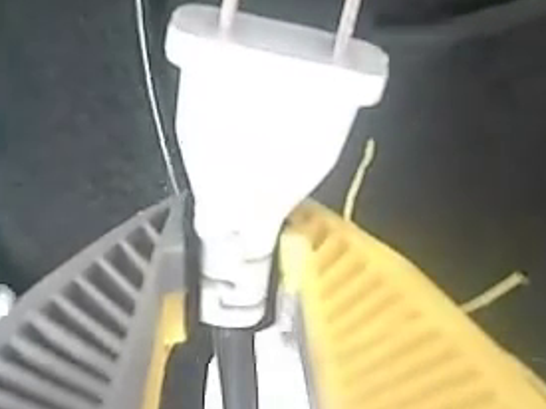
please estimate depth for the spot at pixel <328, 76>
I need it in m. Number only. 0.112
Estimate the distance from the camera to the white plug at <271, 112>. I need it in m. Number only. 0.116
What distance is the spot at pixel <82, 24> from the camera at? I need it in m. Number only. 0.163
